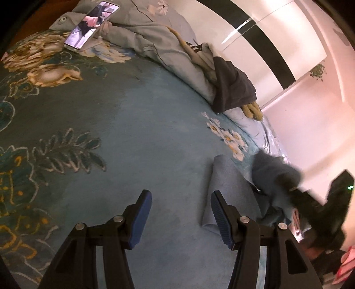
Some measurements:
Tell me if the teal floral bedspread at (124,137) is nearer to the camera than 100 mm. no
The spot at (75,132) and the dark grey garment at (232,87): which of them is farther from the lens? the dark grey garment at (232,87)
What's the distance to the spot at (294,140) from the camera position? about 1966 mm
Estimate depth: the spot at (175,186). about 197 mm
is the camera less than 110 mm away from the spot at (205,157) no
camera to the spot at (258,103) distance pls about 1708 mm
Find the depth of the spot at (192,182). about 223 mm
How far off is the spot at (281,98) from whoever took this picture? about 2534 mm
